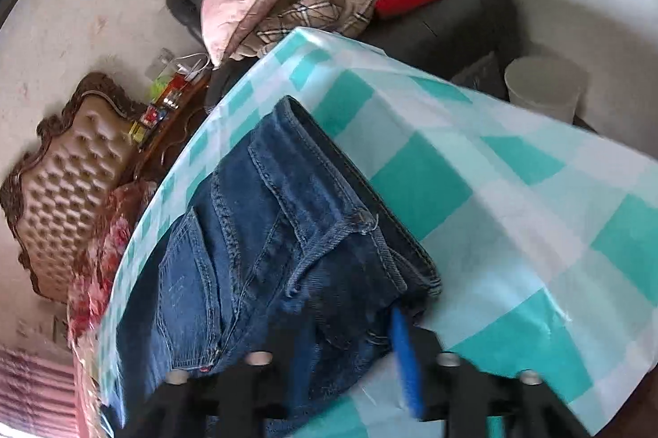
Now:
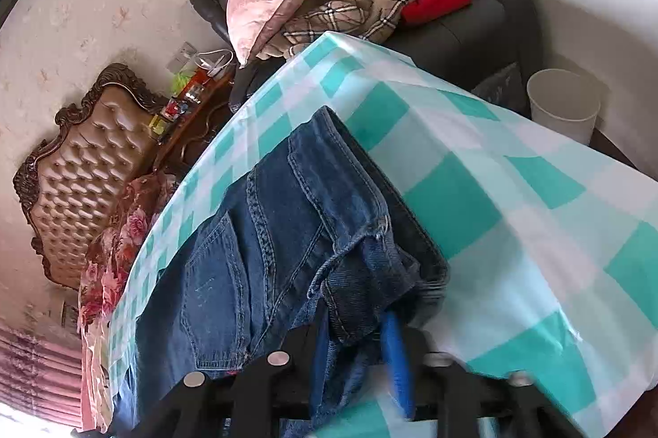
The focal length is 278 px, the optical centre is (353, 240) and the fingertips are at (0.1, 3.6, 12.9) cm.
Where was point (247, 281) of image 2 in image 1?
[214, 276]
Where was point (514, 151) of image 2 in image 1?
[489, 131]
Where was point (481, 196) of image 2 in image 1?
[452, 173]
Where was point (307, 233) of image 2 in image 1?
[267, 221]
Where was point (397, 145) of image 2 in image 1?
[362, 129]
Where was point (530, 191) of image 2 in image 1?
[506, 168]
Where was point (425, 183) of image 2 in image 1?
[391, 165]
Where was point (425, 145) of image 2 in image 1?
[390, 126]
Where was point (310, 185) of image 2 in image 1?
[269, 171]
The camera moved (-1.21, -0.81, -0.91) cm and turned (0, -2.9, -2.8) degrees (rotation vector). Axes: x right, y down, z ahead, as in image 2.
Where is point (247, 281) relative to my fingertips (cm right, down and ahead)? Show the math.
In image 1: (214, 276)
Lens distortion: too large to triangulate
Depth by eye ≈ 19.0 cm
Right of the camera ≈ -7.7 cm
Down from the camera ≈ 3.0 cm
Offset = (right, down, depth) - fingertips = (-7.7, 3.0, 19.0) - (0.1, 3.6, 12.9) = (-7.8, -0.6, 6.1) cm
Would closing now pinch that exact spot? no
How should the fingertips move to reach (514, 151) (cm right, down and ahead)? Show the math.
In image 1: (489, 131)
Lens distortion: large, but it has little effect on this depth
Corrected for the turn = (489, 131) rotated by (0, 2.9, 2.8) degrees = (512, 135)
Disparity in y = 135 - 151 = -16 px
Pixels from centre = 135 - 240 = -105 px
Depth = (focal length * move down - pixels from centre * move ahead) / disparity = (278 * (-0.81) - (-105) * (-0.91)) / (-16) = (-225.18 - 95.55) / (-16) = -320.73 / (-16) = 20.0 cm
Right of the camera ≈ 13.8 cm
Down from the camera ≈ -7.7 cm
Offset = (right, down, depth) - fingertips = (13.8, -7.7, 20.0) - (0.1, 3.6, 12.9) = (13.7, -11.3, 7.1) cm
Would closing now pinch that exact spot? no
